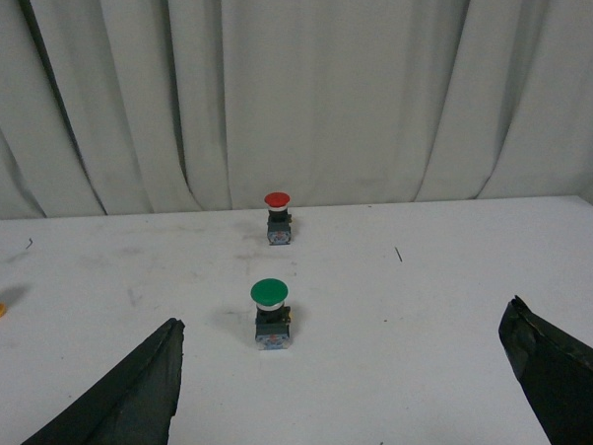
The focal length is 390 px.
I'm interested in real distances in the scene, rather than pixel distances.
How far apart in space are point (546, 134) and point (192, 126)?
572mm

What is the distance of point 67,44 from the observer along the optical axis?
537 mm

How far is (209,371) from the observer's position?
1.333 ft

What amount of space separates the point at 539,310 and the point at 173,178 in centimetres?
56.5

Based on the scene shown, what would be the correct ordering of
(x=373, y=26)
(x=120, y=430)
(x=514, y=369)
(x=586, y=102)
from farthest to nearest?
(x=586, y=102)
(x=373, y=26)
(x=514, y=369)
(x=120, y=430)

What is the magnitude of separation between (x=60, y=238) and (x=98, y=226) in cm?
6.1

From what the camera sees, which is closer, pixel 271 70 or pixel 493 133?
pixel 271 70

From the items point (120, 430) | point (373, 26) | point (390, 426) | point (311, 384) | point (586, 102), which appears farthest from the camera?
point (586, 102)

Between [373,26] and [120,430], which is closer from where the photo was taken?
[120,430]

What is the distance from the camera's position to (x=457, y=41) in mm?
572

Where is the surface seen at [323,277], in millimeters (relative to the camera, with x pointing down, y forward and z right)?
(76, 537, 37)

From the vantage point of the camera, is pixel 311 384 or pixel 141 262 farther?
pixel 141 262

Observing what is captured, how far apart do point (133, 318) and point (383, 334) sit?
0.994 ft

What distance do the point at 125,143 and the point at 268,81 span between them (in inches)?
9.83

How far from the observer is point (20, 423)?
1.183 ft

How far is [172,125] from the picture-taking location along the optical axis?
1.998 feet

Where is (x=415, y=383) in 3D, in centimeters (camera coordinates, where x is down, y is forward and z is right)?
(16.1, 38.8, 11.9)

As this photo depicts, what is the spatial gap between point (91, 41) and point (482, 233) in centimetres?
64.4

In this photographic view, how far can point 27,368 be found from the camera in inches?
16.38

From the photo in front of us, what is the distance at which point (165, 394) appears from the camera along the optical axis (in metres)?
0.087

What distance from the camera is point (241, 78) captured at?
0.563m

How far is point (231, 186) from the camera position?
678 millimetres

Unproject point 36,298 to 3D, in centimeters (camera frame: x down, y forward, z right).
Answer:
(10.1, 51.6, -34.6)
